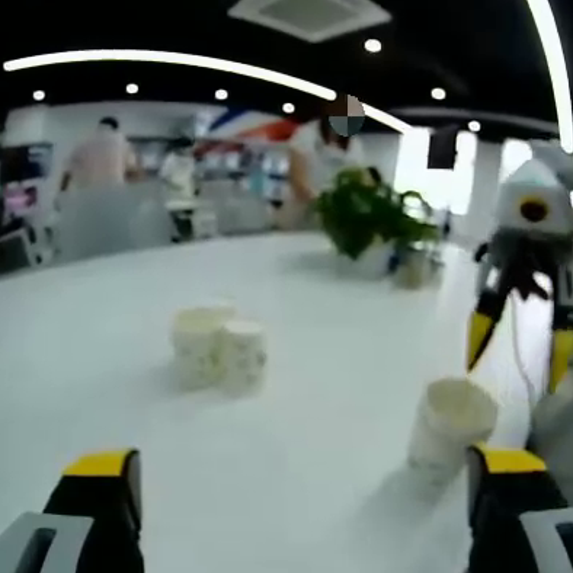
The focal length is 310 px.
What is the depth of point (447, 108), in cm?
364.9
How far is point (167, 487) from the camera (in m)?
0.238
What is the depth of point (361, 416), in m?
0.355
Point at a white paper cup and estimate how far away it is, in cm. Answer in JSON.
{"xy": [243, 336], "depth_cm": 34.5}
